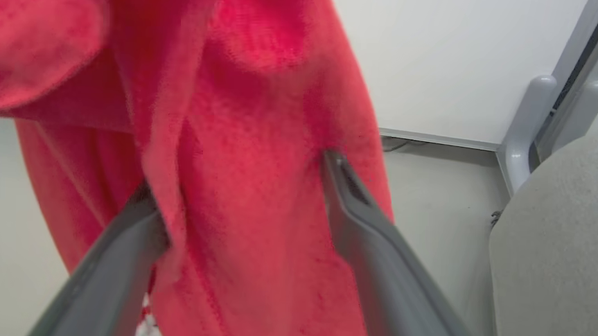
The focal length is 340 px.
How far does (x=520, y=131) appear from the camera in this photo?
0.684 m

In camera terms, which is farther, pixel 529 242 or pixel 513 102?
pixel 513 102

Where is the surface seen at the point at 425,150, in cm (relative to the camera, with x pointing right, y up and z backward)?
(28.9, 4.2, -82.0)

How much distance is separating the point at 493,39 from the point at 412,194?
318 mm

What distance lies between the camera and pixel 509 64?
0.603 meters

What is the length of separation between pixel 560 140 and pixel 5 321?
1031 millimetres

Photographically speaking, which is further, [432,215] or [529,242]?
[432,215]

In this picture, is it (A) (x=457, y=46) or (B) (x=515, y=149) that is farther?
(B) (x=515, y=149)

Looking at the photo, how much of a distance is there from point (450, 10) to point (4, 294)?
907 millimetres

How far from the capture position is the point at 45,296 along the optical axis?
544 millimetres

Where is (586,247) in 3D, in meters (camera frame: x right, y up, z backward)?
(0.243, -0.067, -0.314)

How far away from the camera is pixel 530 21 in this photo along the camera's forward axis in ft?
1.798

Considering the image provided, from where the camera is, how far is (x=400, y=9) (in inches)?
22.58

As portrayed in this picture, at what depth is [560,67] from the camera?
0.591 meters

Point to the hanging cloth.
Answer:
[244,121]

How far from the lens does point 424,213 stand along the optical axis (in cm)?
69.7

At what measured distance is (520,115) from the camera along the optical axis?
2.178 feet

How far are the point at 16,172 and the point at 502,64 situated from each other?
1.066 meters
